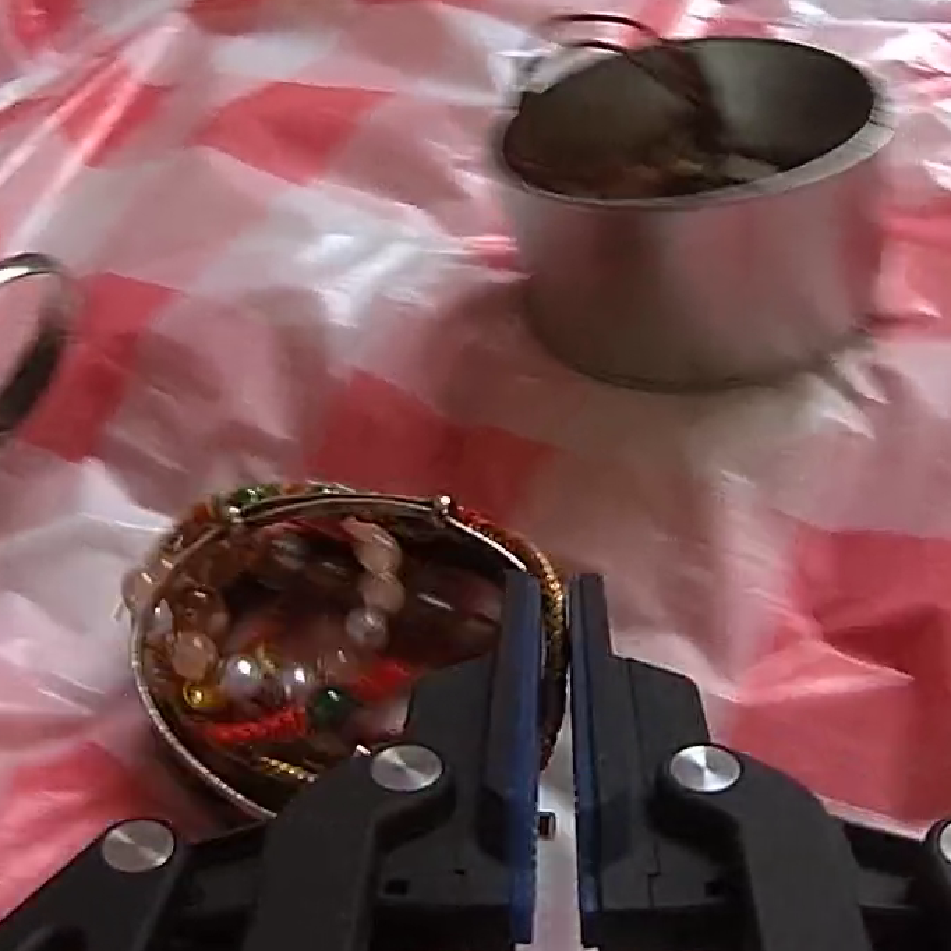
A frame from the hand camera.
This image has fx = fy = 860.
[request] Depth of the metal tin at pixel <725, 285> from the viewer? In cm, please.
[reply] 17.4 centimetres
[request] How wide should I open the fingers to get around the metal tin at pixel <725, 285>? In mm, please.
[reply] 82 millimetres
